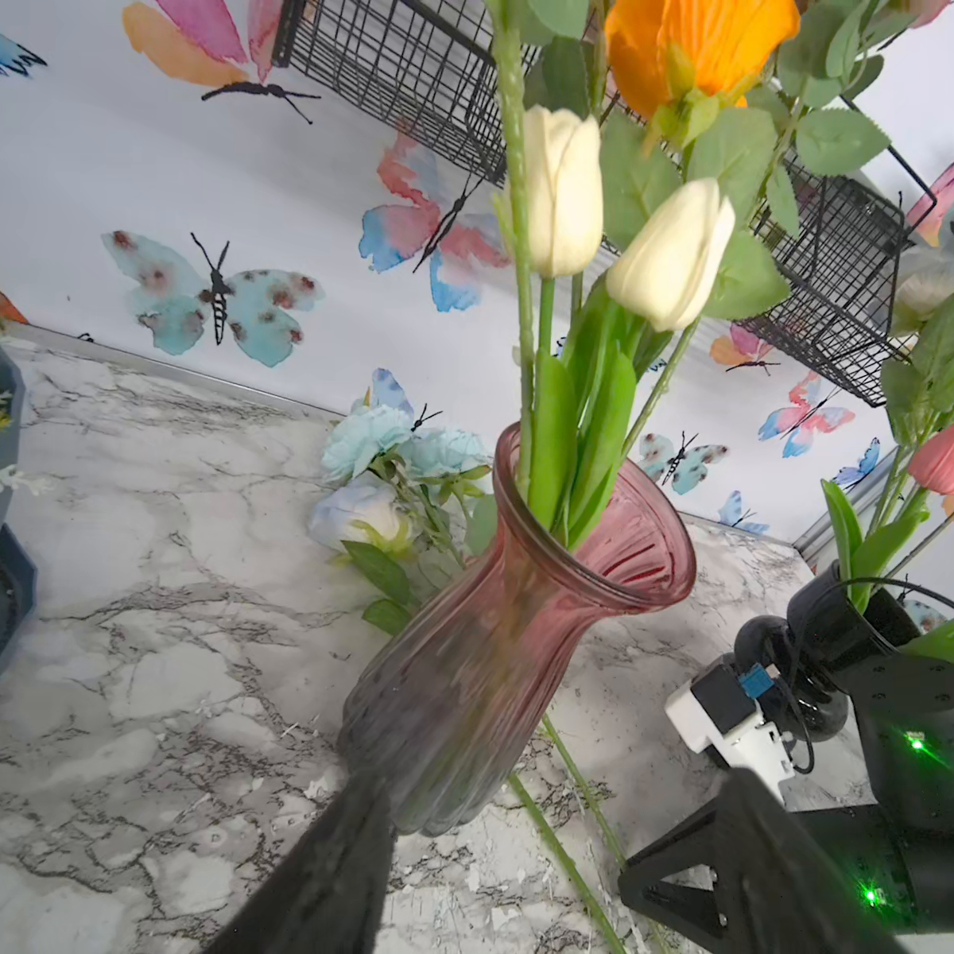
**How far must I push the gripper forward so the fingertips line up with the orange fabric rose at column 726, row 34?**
178 mm

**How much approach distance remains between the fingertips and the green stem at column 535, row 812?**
158 mm

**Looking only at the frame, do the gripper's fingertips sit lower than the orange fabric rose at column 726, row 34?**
yep

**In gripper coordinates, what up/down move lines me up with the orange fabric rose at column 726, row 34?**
up: 137 mm

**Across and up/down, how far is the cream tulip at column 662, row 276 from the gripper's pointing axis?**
right: 37 mm, then up: 67 mm

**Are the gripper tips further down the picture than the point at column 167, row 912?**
nope

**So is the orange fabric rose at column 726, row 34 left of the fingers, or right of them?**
right

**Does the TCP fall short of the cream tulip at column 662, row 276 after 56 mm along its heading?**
yep

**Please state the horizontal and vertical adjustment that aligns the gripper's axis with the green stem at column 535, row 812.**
left: 7 mm, then down: 246 mm

